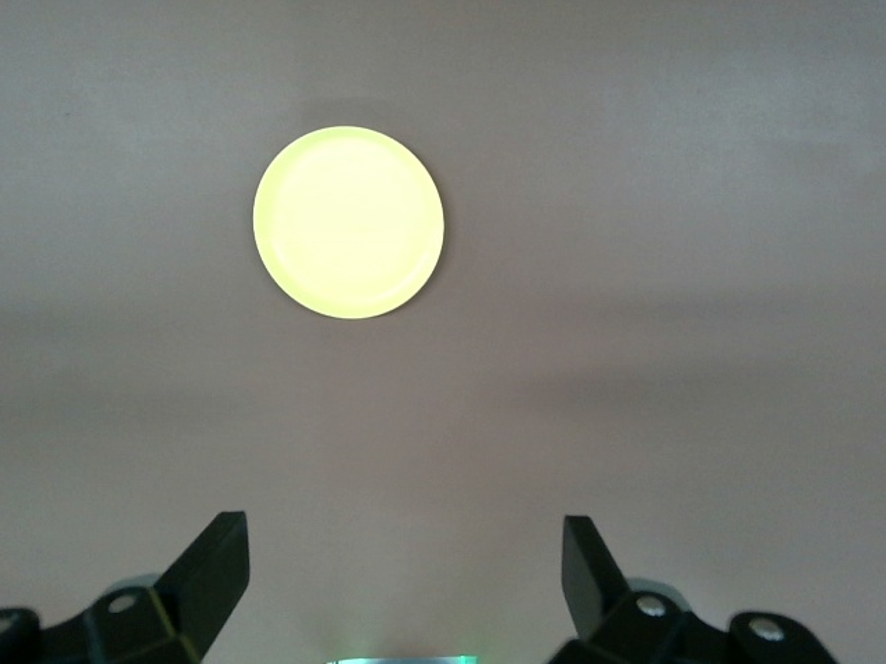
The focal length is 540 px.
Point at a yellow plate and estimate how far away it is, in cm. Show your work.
Location: (349, 210)
Opposite edges: (348, 127), (348, 317)
Apparent span = 317 - 127 = 190 px
Real span ≈ 18.5 cm
Depth = focal length * real span / apparent span = 540 * 18.5 / 190 = 52.6 cm
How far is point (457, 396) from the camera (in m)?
0.591
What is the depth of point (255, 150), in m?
0.517
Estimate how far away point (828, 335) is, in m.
0.588
